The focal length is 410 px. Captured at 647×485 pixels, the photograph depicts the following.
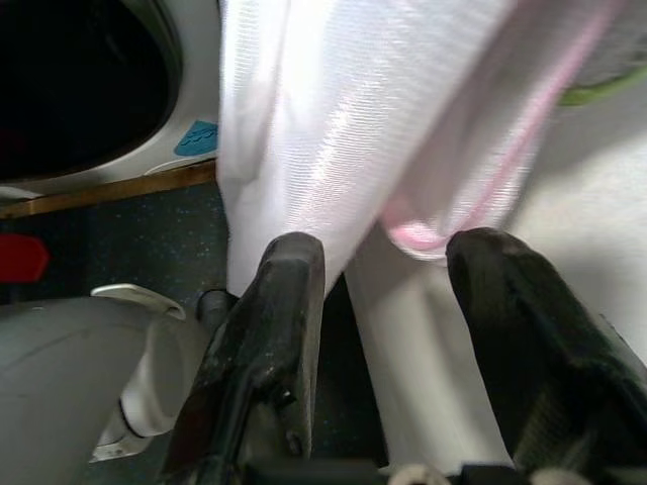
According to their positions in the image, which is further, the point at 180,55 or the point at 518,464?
the point at 180,55

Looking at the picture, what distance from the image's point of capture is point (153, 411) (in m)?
0.25

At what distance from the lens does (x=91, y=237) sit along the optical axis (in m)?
0.64

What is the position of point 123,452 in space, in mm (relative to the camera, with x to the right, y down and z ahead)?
(-128, 138, 257)

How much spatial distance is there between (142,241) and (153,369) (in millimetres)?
437

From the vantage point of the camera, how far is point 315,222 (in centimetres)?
12.8

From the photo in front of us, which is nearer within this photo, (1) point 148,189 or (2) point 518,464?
(2) point 518,464

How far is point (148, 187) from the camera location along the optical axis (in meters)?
0.72

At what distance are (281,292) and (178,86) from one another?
461 mm

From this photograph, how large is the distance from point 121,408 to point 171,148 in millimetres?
483

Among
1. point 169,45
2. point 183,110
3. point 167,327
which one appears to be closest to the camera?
point 167,327

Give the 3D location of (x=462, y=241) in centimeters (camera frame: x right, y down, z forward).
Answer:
(3.1, 0.1, 9.2)

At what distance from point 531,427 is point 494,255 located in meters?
0.03

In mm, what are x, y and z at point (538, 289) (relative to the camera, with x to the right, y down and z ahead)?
(36, 9, 68)

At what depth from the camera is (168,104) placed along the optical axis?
489mm

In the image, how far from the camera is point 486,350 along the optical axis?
81mm

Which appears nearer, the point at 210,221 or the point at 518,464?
the point at 518,464

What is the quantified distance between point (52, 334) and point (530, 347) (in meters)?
0.20

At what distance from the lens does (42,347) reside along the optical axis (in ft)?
0.57

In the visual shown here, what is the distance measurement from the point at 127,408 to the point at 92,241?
1.574ft

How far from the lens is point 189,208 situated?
0.66 metres

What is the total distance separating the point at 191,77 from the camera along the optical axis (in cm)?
47.8

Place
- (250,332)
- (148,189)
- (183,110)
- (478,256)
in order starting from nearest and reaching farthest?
(250,332), (478,256), (183,110), (148,189)
